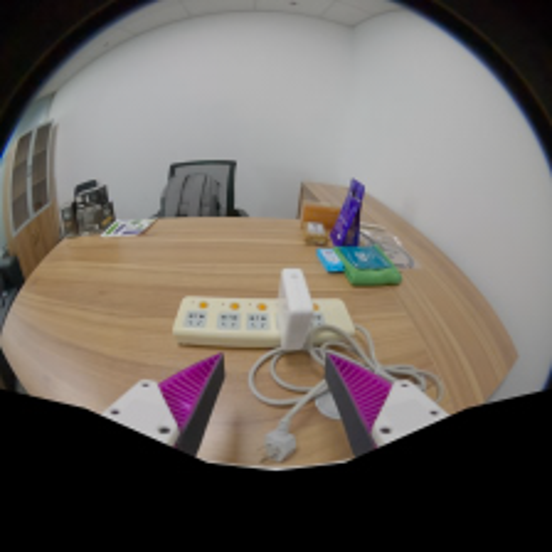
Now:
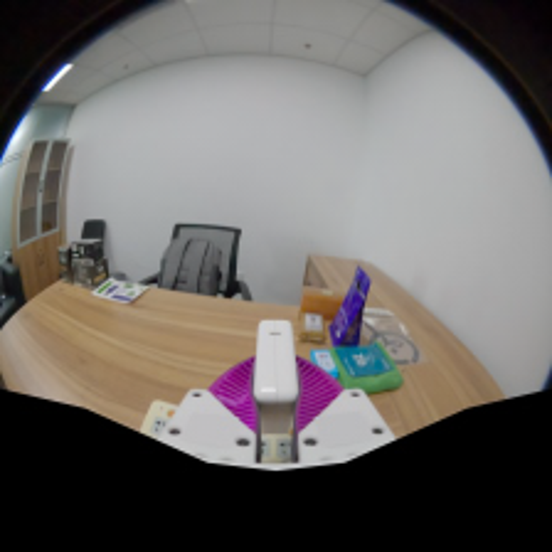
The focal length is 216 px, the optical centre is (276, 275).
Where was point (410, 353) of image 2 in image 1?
[405, 260]
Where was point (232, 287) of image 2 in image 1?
[232, 213]
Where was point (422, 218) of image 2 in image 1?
[410, 149]
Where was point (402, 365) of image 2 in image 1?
[400, 268]
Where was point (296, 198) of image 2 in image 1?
[287, 131]
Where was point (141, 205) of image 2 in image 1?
[132, 157]
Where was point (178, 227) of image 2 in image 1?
[174, 168]
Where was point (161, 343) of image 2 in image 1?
[179, 257]
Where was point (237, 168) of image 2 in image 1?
[226, 108]
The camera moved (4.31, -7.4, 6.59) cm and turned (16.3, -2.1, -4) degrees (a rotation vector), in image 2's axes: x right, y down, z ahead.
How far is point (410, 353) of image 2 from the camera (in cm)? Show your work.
Same point in image 1: (405, 260)
Lens distortion: too large to triangulate
Estimated depth ~ 48.9 cm
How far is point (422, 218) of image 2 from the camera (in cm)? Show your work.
Same point in image 1: (410, 149)
Lens distortion: too large to triangulate
Estimated depth ~ 87.7 cm
